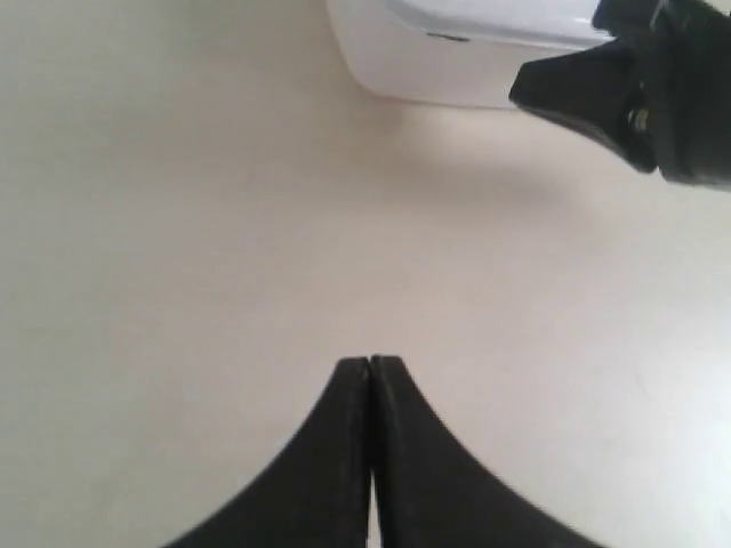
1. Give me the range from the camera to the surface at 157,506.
Around 19.2 cm.
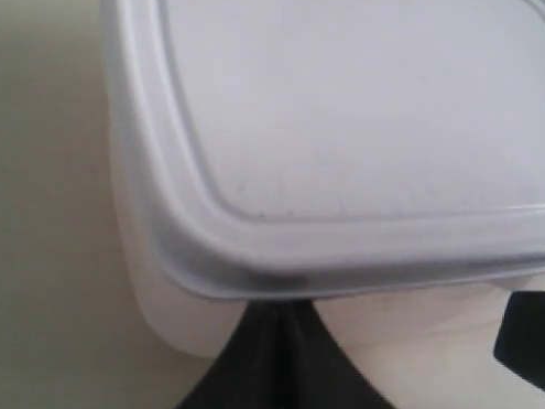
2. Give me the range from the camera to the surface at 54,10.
Around 22.1 cm.
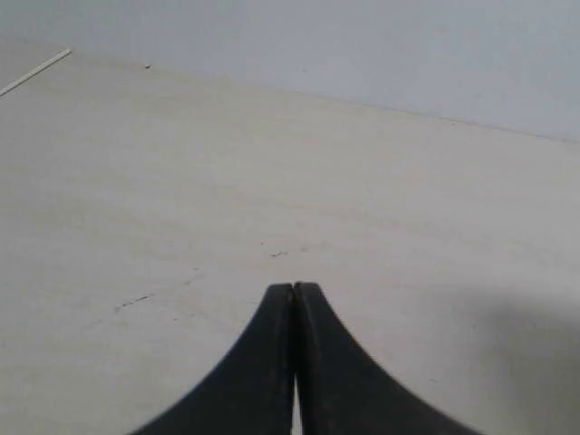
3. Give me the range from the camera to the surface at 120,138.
Around 49.2 cm.
